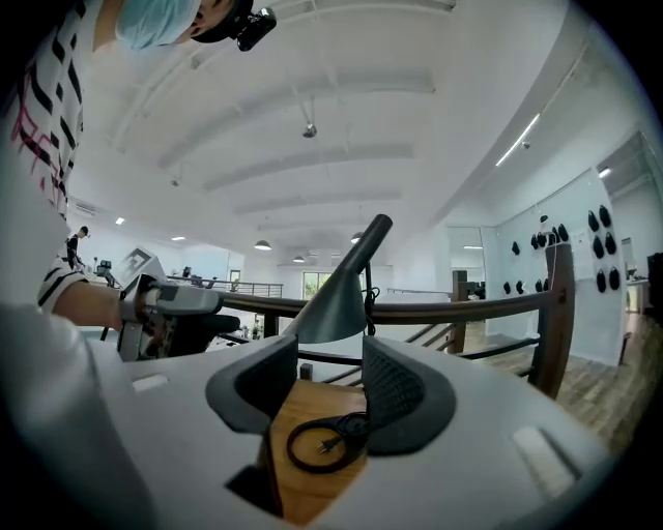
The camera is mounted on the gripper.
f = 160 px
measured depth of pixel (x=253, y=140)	285 cm
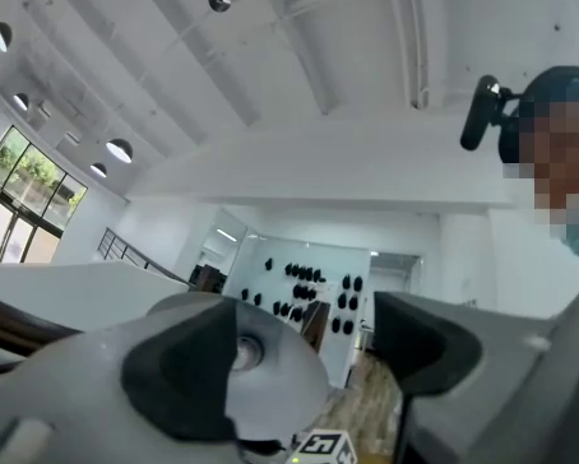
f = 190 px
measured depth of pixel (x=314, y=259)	428 cm
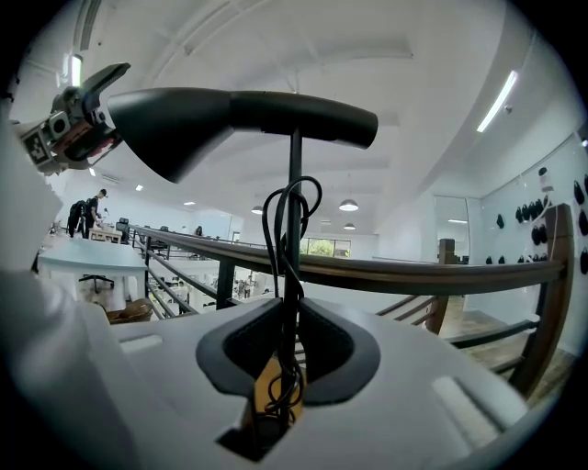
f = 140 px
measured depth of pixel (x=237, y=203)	680 cm
